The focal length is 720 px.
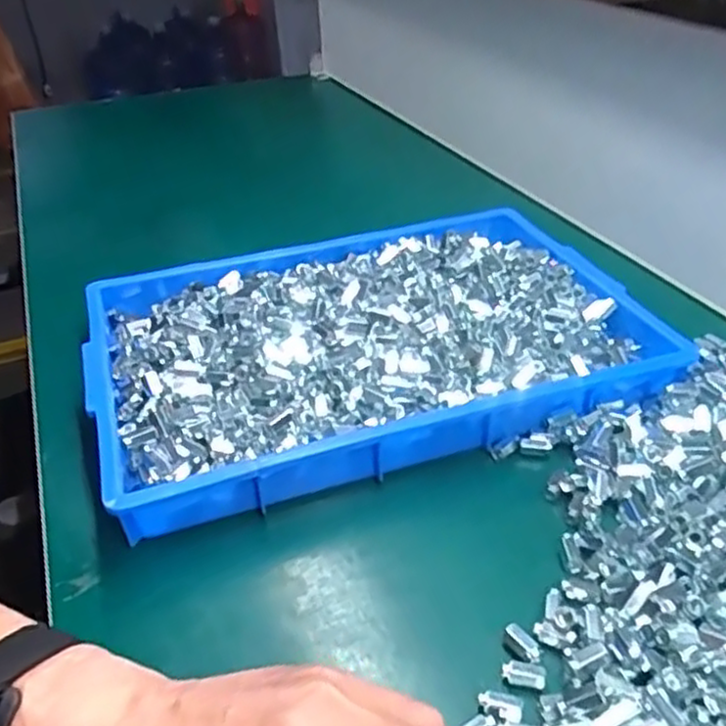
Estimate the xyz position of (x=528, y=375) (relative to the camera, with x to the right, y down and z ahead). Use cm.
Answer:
(12.2, 0.9, 52.9)

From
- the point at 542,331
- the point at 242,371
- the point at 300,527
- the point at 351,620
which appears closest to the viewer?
the point at 351,620

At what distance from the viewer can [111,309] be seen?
63.7 cm

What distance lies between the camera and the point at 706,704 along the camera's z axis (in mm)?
331

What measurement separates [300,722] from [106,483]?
22.9 cm

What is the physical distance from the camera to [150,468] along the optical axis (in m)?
0.471

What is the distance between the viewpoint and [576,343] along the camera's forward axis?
0.562 m

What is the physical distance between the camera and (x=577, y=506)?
452mm

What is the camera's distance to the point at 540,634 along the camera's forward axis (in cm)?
38.1

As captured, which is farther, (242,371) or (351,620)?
(242,371)

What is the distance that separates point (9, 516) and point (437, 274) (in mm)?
433

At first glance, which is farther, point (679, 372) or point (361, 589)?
point (679, 372)

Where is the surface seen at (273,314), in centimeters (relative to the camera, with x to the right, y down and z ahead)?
(-7.0, -3.8, 56.4)

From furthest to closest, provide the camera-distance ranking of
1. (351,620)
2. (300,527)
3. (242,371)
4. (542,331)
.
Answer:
(542,331)
(242,371)
(300,527)
(351,620)

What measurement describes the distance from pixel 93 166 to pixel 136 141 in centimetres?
8.9

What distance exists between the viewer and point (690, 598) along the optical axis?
0.378 m

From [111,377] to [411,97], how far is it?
83.4 cm

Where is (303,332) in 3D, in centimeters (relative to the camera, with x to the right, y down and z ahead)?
(-4.6, -2.4, 56.1)

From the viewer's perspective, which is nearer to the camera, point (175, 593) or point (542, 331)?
point (175, 593)

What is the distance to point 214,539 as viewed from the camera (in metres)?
0.457

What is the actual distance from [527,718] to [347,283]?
35.5cm

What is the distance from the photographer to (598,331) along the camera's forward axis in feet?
1.900

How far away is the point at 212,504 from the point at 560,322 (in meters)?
0.305
